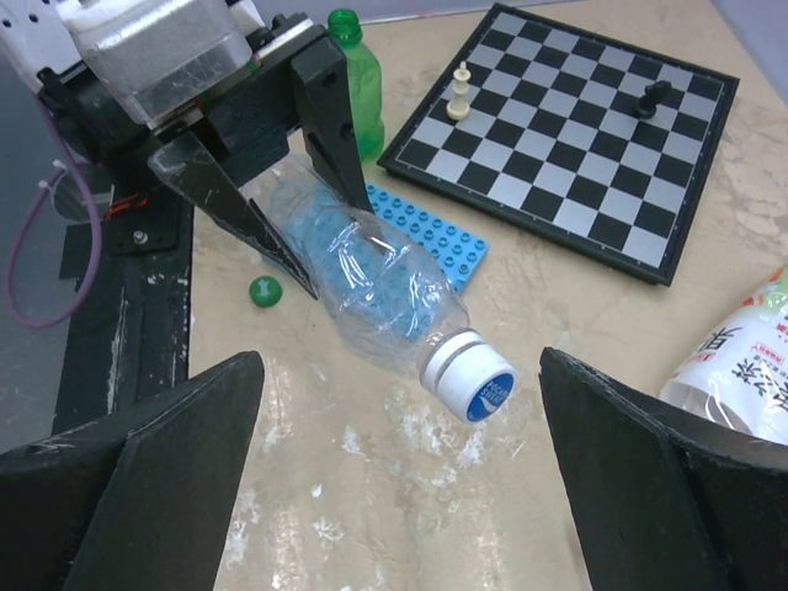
From the jaws, the loose green cap near (265, 291) is off to the left as seen in the photo.
As the camera sees it, getting the green bottle near (357, 74) to the loose green cap near (265, 291) takes a move of 8.8 centimeters left, 19.8 centimeters down and 1.5 centimeters forward.
